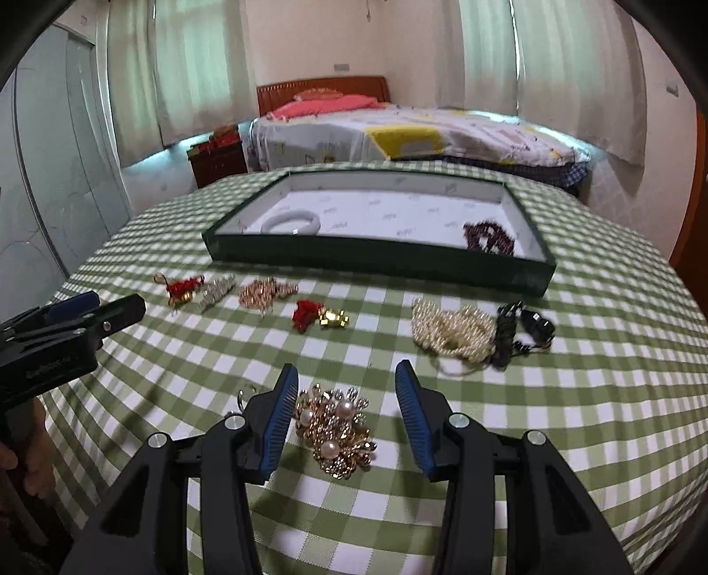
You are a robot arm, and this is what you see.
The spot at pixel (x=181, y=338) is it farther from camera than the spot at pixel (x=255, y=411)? Yes
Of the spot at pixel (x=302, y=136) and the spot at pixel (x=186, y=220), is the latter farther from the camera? No
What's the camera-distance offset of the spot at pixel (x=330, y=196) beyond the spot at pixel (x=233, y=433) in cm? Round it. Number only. 30
